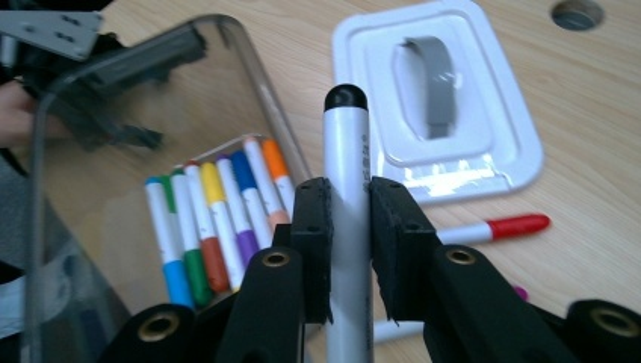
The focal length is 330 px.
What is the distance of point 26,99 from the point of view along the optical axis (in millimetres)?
309

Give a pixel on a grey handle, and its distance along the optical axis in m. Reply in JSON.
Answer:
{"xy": [434, 99], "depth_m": 0.289}

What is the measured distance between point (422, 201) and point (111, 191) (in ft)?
1.047

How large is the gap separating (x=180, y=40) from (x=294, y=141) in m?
0.140

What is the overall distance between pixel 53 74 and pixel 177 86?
0.356 feet

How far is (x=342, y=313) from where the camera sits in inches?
3.38

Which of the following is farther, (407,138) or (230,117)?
(230,117)

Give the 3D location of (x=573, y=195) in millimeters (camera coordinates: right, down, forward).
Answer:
(211, 12, 271)

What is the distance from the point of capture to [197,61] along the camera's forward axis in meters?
0.269

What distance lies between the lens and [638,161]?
0.898ft

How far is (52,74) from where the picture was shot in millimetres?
292

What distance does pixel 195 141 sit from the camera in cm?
36.1

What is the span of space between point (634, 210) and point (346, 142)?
29.3cm

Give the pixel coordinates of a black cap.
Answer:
(345, 97)

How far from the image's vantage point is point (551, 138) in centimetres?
29.4

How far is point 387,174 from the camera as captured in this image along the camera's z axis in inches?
11.71

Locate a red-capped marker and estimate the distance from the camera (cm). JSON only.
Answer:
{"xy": [501, 227], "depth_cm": 25.6}

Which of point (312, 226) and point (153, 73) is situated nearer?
point (312, 226)

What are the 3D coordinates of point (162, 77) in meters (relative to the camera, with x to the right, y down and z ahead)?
(-0.132, -0.087, 0.274)

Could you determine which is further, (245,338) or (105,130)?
(105,130)
